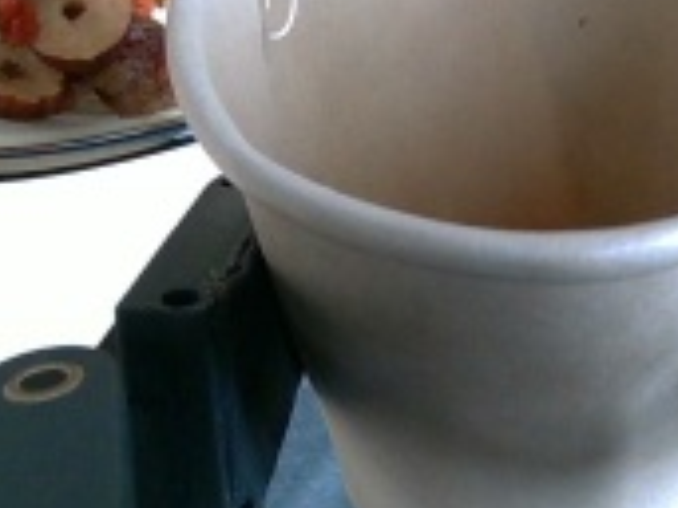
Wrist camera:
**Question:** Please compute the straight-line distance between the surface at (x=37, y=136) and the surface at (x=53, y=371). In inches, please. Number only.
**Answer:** 2.8

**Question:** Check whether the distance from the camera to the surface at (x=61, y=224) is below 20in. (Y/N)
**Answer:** Y

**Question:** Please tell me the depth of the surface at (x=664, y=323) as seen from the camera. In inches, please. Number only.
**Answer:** 2.4

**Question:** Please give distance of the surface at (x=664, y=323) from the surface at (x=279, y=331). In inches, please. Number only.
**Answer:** 1.6

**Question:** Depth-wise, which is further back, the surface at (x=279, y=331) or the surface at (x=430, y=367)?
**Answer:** surface at (x=279, y=331)

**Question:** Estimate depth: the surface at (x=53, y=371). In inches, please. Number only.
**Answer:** 2.8

